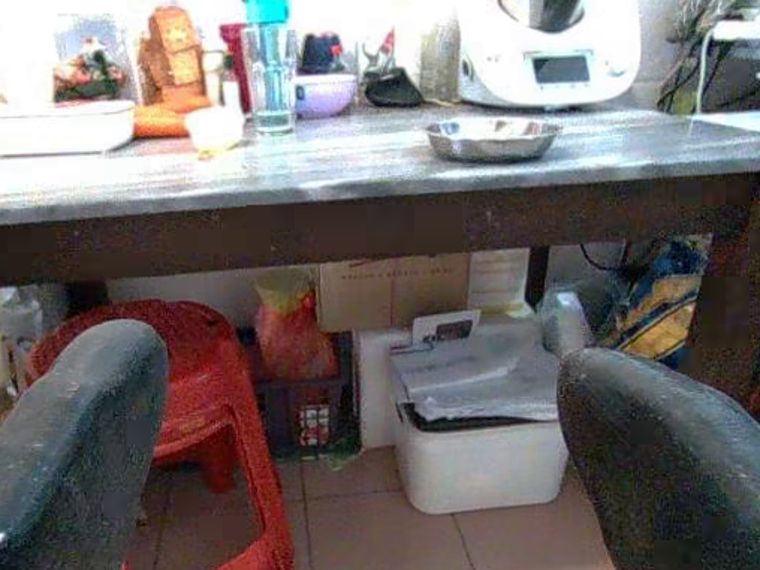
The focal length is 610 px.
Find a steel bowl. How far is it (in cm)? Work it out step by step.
Pixel: (495, 141)
Edges: (430, 139), (552, 139)
Size in the image = 552 - 430 = 122 px
Actual size: about 13.2 cm
Distance from the camera = focal length * actual size / size in the image = 610 * 13.2 / 122 = 66.0 cm
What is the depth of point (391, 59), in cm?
117.6
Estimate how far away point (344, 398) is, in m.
1.343
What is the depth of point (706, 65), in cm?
113.3
